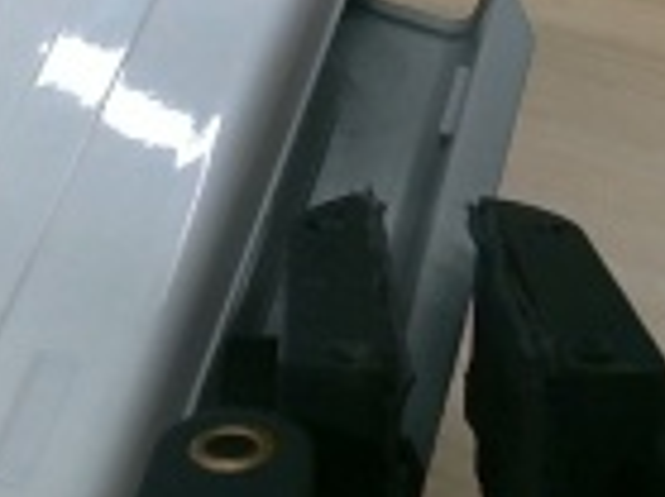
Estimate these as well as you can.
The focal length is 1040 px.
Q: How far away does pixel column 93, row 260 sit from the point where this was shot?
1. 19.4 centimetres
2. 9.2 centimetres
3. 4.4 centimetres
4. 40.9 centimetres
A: 2.
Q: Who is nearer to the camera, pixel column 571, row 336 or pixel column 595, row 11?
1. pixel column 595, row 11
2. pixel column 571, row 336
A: 2.
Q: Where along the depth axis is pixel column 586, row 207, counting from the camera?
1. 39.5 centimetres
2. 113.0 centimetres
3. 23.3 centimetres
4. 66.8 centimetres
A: 3.
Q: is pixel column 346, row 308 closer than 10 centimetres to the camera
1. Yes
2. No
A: 1.
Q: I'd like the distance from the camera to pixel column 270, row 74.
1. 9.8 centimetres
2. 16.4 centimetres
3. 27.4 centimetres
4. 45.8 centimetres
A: 1.
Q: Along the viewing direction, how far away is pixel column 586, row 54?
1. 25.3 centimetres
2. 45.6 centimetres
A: 1.
